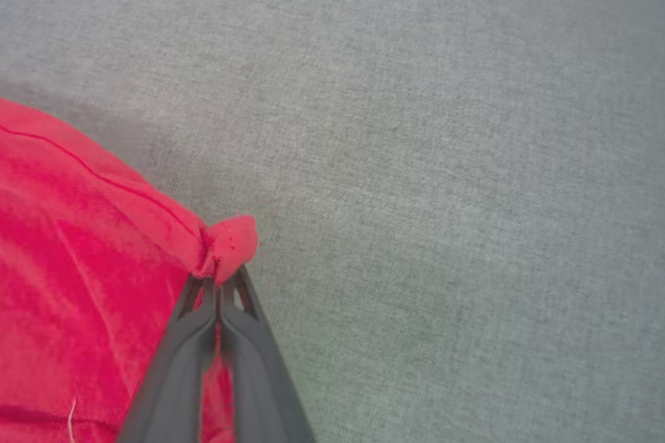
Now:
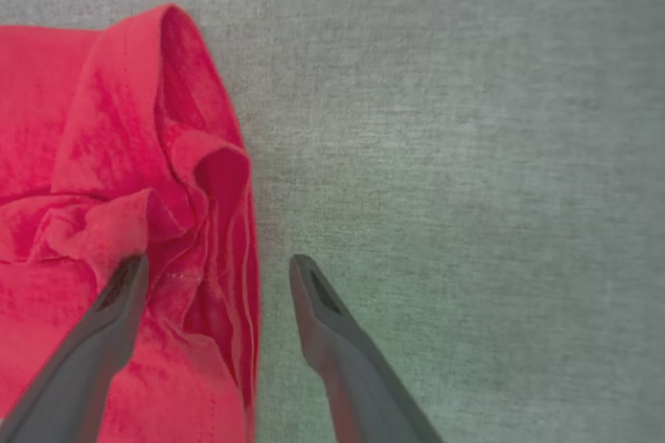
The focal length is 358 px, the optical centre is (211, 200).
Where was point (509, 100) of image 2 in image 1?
out of view
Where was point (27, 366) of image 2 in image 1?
out of view
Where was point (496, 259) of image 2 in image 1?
out of view
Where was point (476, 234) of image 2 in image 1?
out of view
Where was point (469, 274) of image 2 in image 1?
out of view
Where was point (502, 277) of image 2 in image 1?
out of view
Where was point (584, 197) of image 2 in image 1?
out of view
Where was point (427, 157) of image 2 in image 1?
out of view
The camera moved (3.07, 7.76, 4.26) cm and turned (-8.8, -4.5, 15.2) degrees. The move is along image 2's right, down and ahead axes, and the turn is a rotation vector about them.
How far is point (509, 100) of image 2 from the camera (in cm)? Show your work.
Same point in image 1: out of view, so can't triangulate
Depth ≈ 10.0 cm
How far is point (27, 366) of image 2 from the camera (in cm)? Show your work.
Same point in image 1: out of view, so can't triangulate
Depth ≈ 13.7 cm
